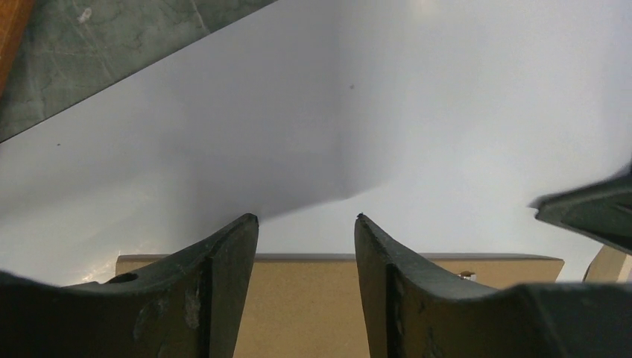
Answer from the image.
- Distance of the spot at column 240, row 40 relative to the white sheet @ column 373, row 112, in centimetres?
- 6.8 cm
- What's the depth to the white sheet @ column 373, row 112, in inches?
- 6.1 in
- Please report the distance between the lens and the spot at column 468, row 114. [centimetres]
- 17.5 cm
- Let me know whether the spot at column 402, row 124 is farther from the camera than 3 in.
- Yes
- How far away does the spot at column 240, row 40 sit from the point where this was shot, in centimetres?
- 12.4 cm
